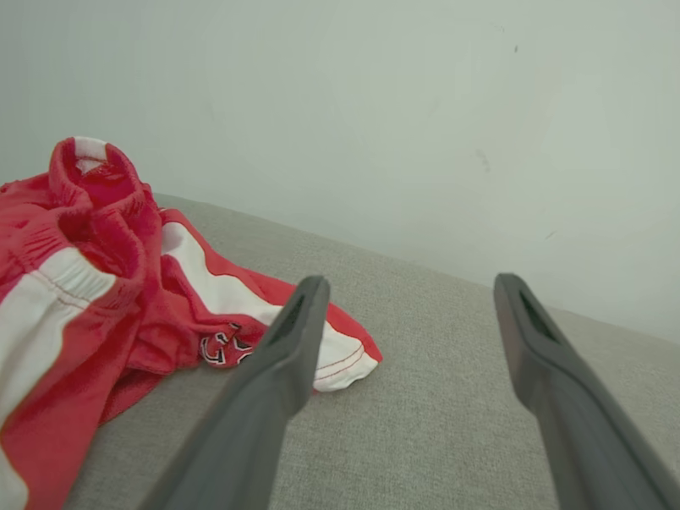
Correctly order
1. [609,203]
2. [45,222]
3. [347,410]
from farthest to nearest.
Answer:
[609,203] > [347,410] > [45,222]

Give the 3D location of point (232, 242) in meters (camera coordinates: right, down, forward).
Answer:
(-0.095, -0.012, 0.388)

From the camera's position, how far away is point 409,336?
0.318m

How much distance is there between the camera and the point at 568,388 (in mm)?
67

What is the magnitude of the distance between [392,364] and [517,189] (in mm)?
459

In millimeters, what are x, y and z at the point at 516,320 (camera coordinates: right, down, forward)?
(35, 13, 82)

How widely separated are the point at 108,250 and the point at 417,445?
191 millimetres

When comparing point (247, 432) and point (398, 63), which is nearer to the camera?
point (247, 432)

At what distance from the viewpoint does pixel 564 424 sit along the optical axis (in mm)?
64

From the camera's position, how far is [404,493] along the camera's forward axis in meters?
0.213

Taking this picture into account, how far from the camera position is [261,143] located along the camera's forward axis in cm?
65.8

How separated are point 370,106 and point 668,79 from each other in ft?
1.424

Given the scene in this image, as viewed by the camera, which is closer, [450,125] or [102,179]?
[102,179]

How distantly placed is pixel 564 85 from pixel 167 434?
0.614 metres

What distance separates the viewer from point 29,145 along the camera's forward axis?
0.718m

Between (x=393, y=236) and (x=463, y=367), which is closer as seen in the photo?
(x=463, y=367)

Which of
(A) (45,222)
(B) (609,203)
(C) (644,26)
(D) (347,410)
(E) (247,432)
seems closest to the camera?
(E) (247,432)

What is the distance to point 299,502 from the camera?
203 mm

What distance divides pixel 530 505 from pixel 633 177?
0.578 m

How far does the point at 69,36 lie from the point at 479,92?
1.948 ft

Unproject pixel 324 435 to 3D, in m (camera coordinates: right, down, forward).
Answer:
(-0.008, 0.096, 0.233)

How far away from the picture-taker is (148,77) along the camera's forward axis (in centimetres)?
63.4

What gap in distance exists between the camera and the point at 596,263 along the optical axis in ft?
2.219
